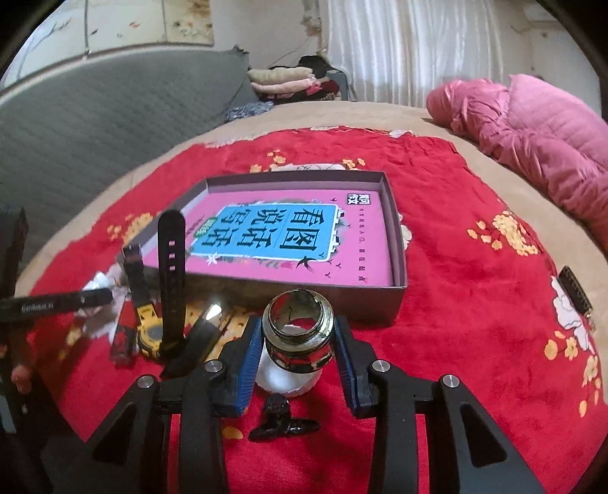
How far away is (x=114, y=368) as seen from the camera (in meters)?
0.147

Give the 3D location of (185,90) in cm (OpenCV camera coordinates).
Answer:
(-59.4, -88.6, 87.2)

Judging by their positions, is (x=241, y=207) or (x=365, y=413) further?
(x=241, y=207)

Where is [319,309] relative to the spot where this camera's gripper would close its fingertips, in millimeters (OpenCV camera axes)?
(8, -13, -18)

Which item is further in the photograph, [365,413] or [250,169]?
[250,169]

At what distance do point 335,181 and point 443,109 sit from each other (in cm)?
82.3

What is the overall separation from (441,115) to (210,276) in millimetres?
1069

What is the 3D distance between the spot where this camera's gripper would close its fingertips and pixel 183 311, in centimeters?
8.1

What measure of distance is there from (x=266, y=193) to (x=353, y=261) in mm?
200

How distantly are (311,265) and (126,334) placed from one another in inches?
7.28

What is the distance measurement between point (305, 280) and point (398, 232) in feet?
0.307

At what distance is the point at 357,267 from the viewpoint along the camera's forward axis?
0.677 ft

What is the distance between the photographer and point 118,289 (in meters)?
0.224

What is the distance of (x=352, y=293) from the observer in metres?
0.154

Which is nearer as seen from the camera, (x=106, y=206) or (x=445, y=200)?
(x=445, y=200)

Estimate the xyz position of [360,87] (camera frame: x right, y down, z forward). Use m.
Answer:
(0.690, -1.957, 2.061)

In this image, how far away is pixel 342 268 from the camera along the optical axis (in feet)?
0.683

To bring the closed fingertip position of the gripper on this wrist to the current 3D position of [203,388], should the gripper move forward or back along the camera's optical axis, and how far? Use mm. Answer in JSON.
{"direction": "back", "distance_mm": 67}

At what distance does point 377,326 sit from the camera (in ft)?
0.542

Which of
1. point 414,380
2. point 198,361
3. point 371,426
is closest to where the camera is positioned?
point 414,380

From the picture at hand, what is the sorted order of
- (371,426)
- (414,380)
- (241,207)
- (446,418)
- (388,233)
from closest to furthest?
(446,418), (414,380), (371,426), (388,233), (241,207)

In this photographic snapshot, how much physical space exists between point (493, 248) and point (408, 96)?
269.7cm

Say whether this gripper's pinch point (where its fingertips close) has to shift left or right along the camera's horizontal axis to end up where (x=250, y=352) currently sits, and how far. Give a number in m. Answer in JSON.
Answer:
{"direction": "left", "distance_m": 0.021}

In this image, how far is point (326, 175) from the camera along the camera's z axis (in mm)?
331

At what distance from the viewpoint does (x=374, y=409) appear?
6.1 centimetres

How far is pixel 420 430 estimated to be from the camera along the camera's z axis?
0.094 meters

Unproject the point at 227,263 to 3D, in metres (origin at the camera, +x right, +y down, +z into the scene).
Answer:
(-0.074, 0.003, 0.232)
